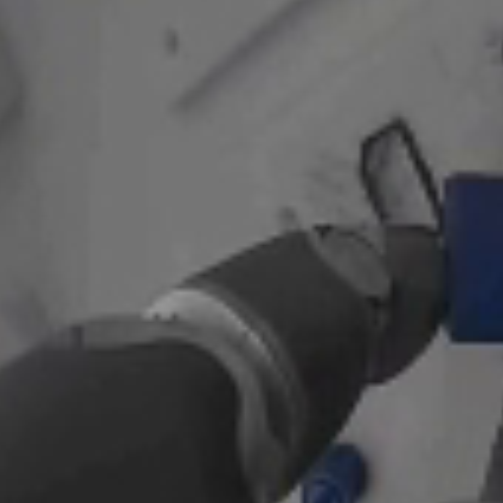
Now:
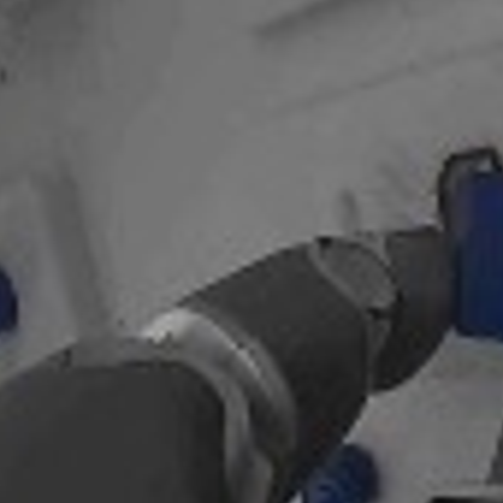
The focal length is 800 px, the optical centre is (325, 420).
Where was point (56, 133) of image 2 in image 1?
[15, 264]
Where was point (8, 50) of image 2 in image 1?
out of view
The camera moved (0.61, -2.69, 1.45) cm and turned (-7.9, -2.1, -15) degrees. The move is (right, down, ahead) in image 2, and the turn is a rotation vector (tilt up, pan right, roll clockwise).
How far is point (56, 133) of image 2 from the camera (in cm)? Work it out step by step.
Same point in image 1: (15, 264)
Lens distortion: too large to triangulate
Depth ≈ 21.1 cm
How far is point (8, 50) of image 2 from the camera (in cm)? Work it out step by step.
Same point in image 1: out of view, so can't triangulate
Depth ≈ 21.1 cm
